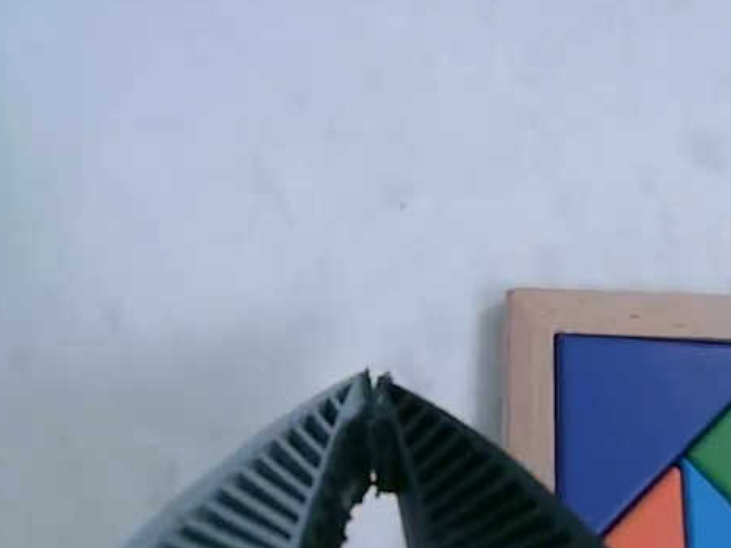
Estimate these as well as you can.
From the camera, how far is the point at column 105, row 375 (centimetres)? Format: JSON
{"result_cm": 15}

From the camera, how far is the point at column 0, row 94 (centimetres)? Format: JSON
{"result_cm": 17}

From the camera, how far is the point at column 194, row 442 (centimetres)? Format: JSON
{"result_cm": 15}

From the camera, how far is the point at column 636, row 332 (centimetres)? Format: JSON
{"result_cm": 14}

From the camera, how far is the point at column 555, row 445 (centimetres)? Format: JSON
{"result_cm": 14}

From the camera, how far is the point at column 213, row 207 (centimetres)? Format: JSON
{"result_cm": 16}

